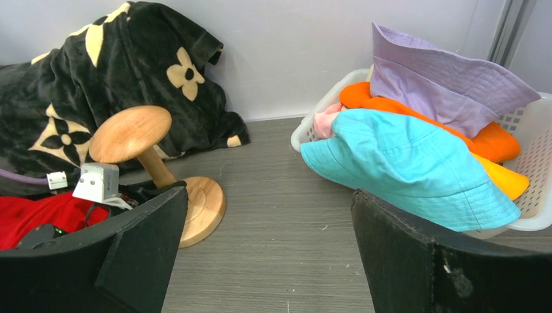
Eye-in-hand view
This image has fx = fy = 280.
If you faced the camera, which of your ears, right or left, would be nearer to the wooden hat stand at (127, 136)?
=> right
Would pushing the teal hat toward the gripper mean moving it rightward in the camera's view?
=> no
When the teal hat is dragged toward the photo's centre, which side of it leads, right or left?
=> left
